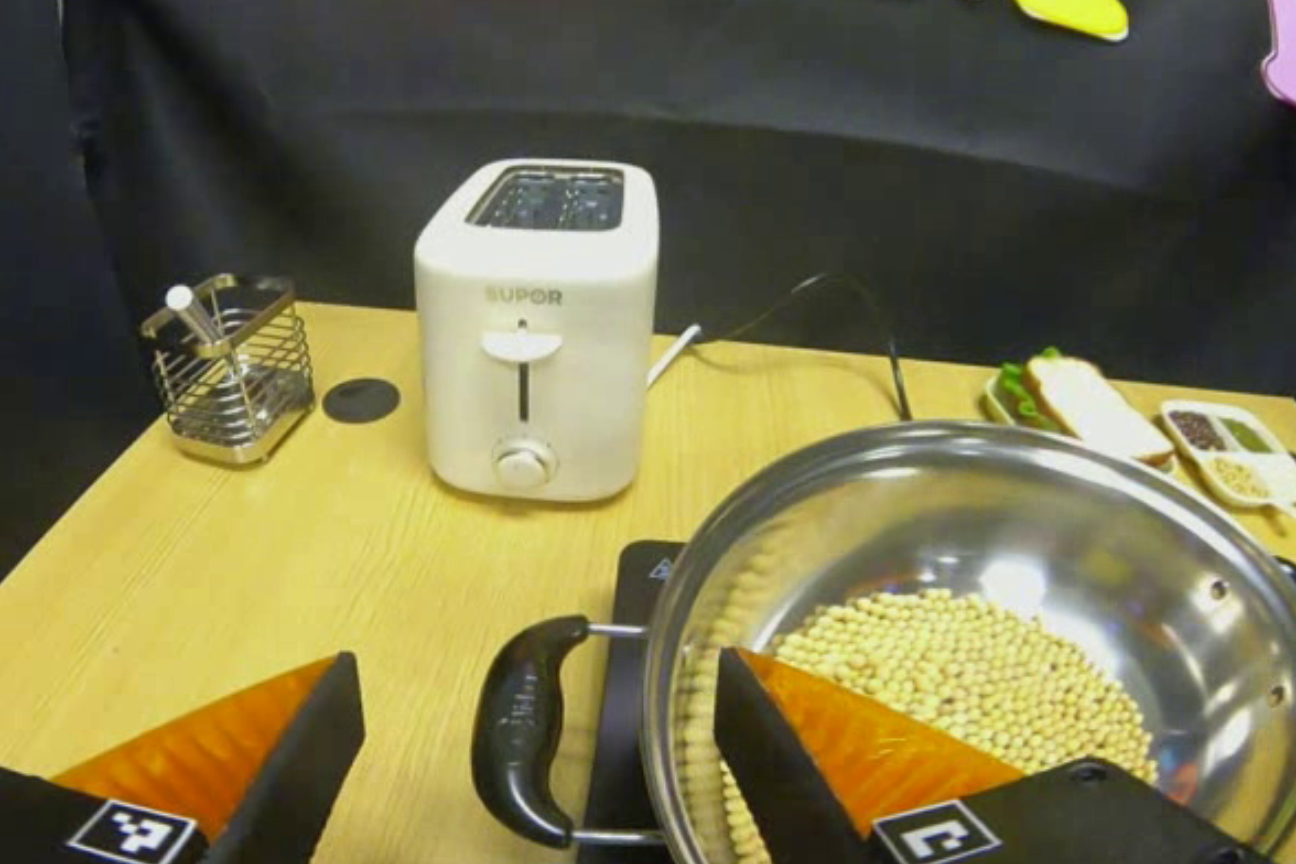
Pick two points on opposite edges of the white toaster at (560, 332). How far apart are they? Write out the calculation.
Real size ≈ 11.0 cm
Edge pixels: (422, 332), (653, 332)
Size in the image = 653 − 422 = 231 px
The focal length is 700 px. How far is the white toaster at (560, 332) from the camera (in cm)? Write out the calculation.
Distance = focal length × real size / size in the image = 700 × 11.0 / 231 = 33.3 cm
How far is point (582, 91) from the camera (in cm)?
54.1
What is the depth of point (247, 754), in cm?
9.6
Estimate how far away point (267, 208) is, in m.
0.61
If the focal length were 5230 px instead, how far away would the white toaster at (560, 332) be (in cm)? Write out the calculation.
Distance = focal length × real size / size in the image = 5230 × 11.0 / 231 = 249.0 cm
